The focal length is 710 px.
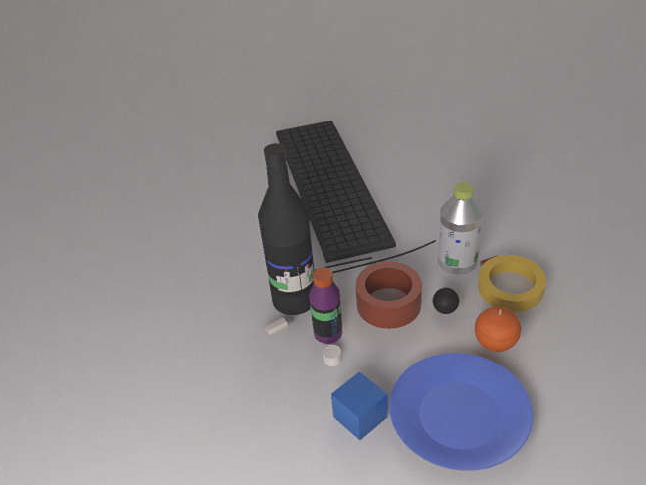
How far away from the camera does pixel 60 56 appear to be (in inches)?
76.81

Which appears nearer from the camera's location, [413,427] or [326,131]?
[413,427]

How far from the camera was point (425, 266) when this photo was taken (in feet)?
4.074

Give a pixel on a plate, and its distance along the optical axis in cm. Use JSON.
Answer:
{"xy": [461, 411], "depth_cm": 100.8}

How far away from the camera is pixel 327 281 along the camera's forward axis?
41.32 inches

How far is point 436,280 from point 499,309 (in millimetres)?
164

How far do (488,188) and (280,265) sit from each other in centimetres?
50.5

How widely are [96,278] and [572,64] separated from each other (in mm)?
1216

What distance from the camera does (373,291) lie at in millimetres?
1202

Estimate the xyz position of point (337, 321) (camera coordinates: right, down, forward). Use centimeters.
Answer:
(2.3, 12.2, 110.2)

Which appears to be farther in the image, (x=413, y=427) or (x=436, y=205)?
(x=436, y=205)

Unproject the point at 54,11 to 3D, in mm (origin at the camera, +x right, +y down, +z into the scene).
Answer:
(-813, -699, 2181)

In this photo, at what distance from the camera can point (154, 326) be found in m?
1.179

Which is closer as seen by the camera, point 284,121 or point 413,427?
point 413,427

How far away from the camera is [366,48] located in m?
1.867

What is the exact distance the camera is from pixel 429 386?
1.042 metres

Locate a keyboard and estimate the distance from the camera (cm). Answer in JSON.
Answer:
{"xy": [333, 192], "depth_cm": 138.9}

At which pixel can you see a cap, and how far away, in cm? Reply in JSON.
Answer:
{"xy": [332, 355], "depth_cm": 108.2}

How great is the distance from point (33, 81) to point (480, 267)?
1.279 m

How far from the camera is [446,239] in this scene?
46.60 inches
